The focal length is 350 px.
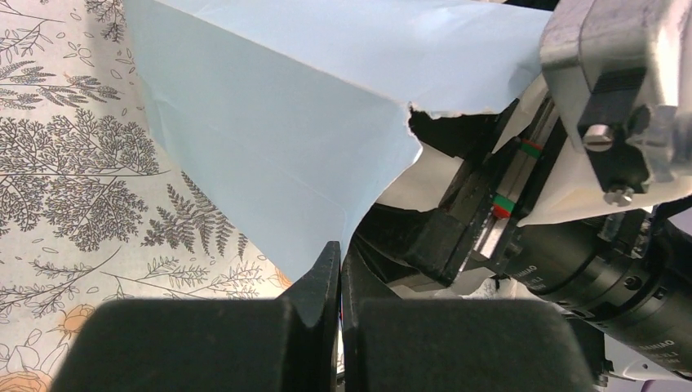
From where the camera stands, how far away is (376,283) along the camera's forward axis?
96mm

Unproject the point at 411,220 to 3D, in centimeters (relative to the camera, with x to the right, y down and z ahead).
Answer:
(2.4, 0.7, 12.9)

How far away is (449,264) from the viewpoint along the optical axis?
0.112 meters

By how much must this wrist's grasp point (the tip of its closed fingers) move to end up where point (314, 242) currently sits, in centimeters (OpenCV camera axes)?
(-1.3, 0.0, 0.8)

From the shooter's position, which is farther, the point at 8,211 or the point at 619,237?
the point at 8,211

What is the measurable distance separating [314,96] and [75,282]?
0.782ft

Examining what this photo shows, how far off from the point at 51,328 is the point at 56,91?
17.0cm

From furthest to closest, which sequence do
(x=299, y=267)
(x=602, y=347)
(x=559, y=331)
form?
(x=602, y=347) > (x=299, y=267) > (x=559, y=331)

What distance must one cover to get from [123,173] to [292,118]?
0.681 ft

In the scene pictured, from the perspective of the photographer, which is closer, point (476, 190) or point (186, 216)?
point (476, 190)

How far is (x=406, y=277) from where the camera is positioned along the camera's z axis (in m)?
0.139

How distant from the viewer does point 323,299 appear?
85 mm

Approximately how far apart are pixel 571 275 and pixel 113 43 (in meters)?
0.358

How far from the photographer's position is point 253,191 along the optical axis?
180 mm

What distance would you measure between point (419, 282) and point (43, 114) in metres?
0.292

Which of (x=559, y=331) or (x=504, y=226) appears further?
(x=504, y=226)

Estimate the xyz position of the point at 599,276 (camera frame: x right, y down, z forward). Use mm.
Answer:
(101, 31, 139)

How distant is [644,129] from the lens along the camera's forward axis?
0.218ft

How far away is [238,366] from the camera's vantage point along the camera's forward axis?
0.031m

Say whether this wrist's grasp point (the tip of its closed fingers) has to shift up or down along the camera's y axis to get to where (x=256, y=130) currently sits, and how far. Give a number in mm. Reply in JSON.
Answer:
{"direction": "up", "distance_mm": 51}

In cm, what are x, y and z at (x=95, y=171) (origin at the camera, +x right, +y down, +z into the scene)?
(-19.4, -2.2, 26.6)

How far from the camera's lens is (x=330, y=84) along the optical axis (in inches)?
4.88

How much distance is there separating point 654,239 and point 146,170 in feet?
1.075

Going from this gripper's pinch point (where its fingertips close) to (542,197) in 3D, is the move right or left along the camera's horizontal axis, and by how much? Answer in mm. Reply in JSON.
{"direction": "right", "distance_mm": 66}

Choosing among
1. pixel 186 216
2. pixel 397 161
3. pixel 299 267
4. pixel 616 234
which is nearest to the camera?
pixel 397 161

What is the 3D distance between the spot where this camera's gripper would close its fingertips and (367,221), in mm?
15

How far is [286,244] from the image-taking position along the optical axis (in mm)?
175
